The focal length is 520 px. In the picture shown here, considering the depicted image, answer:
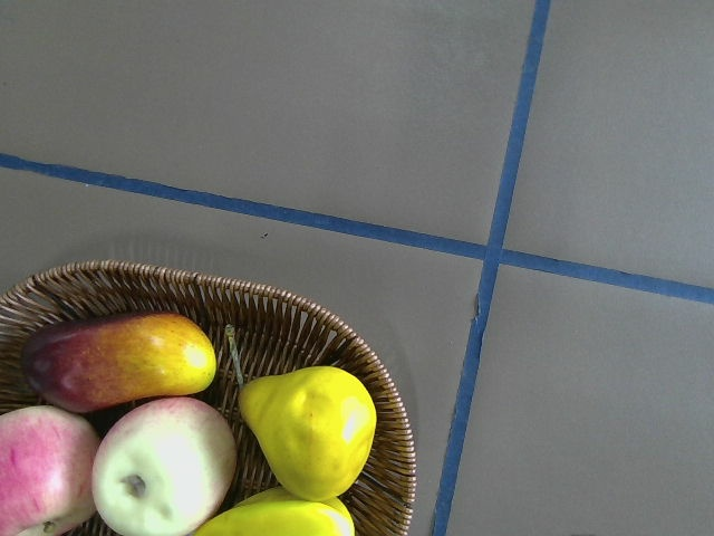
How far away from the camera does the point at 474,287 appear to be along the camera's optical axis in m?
0.352

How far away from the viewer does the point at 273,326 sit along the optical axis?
0.341 m

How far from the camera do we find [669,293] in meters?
0.342

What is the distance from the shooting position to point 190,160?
1.222 ft

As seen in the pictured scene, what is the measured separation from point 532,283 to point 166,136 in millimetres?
279

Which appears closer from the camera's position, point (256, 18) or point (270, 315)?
point (270, 315)

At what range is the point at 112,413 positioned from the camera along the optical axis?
333 mm

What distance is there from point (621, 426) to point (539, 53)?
25.8cm

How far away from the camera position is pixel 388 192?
1.180 feet

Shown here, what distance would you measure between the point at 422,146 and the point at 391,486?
224mm

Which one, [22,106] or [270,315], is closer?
[270,315]

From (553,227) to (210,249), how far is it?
0.239m

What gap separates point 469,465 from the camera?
348mm

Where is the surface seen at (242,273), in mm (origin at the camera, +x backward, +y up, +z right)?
(-365, -5, -82)

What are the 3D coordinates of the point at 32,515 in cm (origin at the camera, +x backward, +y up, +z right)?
(-28.1, -13.6, -17.8)

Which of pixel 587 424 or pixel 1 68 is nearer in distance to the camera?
pixel 587 424

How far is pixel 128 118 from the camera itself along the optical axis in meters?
0.378

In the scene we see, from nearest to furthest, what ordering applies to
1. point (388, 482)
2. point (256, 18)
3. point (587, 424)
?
point (388, 482)
point (587, 424)
point (256, 18)

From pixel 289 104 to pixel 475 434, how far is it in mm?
264

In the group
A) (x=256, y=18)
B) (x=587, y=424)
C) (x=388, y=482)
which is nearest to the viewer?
(x=388, y=482)

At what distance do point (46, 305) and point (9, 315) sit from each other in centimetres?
2.2

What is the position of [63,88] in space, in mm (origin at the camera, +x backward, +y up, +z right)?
(-383, 132, -220)

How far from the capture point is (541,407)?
346 mm
